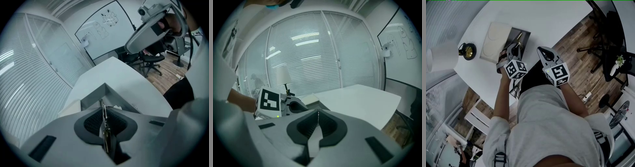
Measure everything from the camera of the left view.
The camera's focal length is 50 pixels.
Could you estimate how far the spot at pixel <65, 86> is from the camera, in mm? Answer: ~479 mm
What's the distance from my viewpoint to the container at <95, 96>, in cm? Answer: ~19.5 cm
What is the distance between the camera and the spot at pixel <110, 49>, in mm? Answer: ~933 mm
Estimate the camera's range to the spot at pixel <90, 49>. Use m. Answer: ~1.078 m
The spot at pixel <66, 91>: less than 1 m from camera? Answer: yep
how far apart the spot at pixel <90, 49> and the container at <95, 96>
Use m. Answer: ~1.308 m
